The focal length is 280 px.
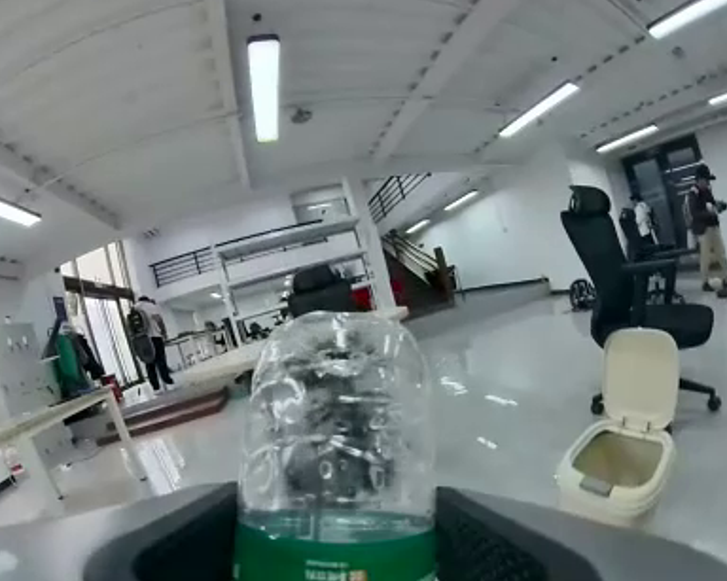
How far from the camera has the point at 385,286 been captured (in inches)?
165.91

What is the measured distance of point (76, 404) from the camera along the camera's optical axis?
1111 mm

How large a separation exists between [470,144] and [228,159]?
12.224 ft

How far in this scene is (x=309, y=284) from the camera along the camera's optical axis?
220.1cm

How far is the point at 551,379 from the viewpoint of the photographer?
1744 millimetres

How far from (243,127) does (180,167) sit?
36.45 inches

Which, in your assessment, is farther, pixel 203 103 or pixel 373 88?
pixel 373 88

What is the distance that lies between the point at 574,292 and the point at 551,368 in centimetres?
234.4

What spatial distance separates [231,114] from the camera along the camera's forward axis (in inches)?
89.69

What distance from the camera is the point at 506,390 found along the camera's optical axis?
1.77 m

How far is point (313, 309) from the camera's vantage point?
2163 mm

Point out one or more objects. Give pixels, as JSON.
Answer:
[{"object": "upright clear plastic bottle", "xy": [334, 519]}]

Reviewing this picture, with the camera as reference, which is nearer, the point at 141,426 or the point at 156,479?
the point at 156,479

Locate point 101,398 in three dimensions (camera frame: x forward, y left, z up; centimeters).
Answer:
(137.1, 175.1, -63.9)

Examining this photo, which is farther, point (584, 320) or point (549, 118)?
point (549, 118)

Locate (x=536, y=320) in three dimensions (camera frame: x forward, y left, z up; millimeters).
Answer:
(3645, -2381, -339)

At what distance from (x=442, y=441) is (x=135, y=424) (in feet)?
12.07

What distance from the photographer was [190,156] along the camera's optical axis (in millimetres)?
2842
